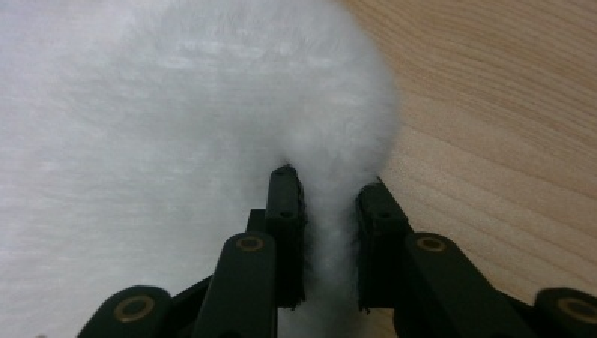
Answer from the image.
The distance from the camera to the point at (173, 62) comes out to 0.09 m.
The estimated depth of the point at (343, 24) from the camera is 0.10 m.
The 3D distance between the point at (161, 114) and the point at (101, 69) comes to 0.02 m.
The point at (131, 146) and the point at (343, 24) are 0.07 m apart.
From the lens, the point at (131, 146) is about 0.10 m away.
